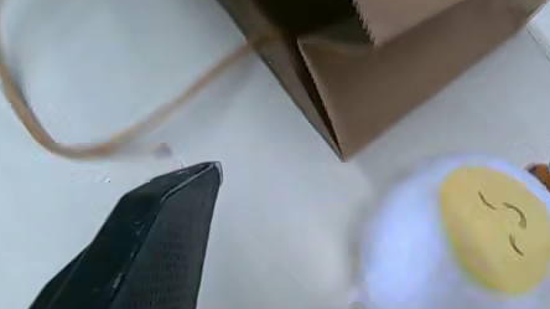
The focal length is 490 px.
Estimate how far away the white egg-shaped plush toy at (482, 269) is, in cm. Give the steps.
Real size ≈ 6.3 cm
Edges: (379, 208), (542, 305)
Size in pixels = √((542 - 379)² + (305 - 208)²) = 190 px
Distance from the camera = focal length × real size / size in pixels = 490 × 6.3 / 190 = 16.2 cm
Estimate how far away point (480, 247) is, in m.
0.16
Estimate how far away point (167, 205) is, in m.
0.07
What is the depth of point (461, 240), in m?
0.15
